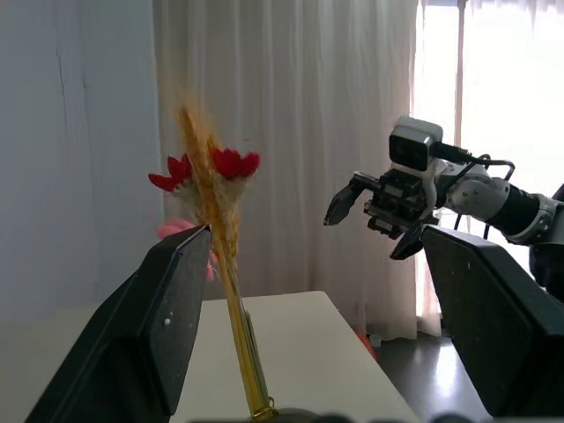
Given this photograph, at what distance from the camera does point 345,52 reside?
47.50 inches

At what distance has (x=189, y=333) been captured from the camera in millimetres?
81

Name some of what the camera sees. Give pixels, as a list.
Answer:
- stalks (221,265)

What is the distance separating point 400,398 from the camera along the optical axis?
385 millimetres

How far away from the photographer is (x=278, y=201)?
1.261m

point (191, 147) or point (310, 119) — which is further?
point (310, 119)

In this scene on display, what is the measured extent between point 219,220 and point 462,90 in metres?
1.451

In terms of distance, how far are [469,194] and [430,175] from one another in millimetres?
70

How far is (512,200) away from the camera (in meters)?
0.376

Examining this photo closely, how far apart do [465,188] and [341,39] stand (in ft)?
3.321

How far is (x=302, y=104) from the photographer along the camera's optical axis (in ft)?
4.040

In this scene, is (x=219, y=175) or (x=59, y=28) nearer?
(x=219, y=175)

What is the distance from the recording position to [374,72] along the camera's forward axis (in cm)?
121.5

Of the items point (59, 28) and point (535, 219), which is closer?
point (535, 219)

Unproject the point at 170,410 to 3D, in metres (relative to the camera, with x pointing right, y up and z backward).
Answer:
(-0.023, -0.040, -0.070)

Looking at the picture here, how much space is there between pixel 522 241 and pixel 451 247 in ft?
1.266

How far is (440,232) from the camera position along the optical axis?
92 mm

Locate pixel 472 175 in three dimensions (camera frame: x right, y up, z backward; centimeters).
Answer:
(20.5, 4.2, -37.2)
